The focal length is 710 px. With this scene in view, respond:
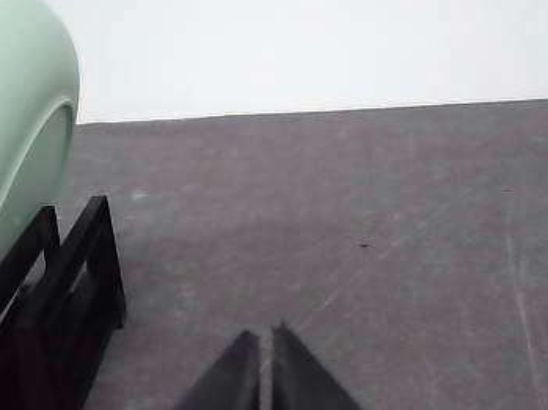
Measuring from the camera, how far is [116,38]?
2.315 ft

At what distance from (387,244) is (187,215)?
0.15 metres

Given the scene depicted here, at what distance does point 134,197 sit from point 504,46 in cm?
40.6

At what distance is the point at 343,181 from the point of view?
0.57 meters

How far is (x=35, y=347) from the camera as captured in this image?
284 millimetres

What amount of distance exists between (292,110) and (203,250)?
0.30m

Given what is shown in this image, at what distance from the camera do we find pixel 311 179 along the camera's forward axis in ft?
1.90

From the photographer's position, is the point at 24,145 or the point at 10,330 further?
the point at 10,330

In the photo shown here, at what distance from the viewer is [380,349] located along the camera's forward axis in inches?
14.79

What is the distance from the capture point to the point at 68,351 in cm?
32.1

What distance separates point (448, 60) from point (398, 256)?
33.2 centimetres

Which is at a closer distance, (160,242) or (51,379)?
(51,379)

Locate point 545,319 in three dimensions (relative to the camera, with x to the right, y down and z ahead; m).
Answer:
(0.148, 0.062, 0.392)

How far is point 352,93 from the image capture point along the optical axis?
28.91 inches

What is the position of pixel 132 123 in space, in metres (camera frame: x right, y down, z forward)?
(-0.146, -0.085, 0.731)

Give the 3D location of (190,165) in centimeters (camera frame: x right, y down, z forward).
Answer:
(-7.3, -3.4, 61.8)

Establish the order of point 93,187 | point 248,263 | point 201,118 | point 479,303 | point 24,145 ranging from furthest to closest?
point 201,118 > point 93,187 > point 248,263 > point 479,303 > point 24,145

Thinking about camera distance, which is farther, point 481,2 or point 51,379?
point 481,2

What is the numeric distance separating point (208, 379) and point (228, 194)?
0.46 metres

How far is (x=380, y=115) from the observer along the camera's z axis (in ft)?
2.35

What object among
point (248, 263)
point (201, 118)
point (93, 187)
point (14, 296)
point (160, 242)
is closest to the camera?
point (14, 296)

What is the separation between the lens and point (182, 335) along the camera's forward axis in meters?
0.40

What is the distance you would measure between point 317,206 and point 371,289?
121 millimetres
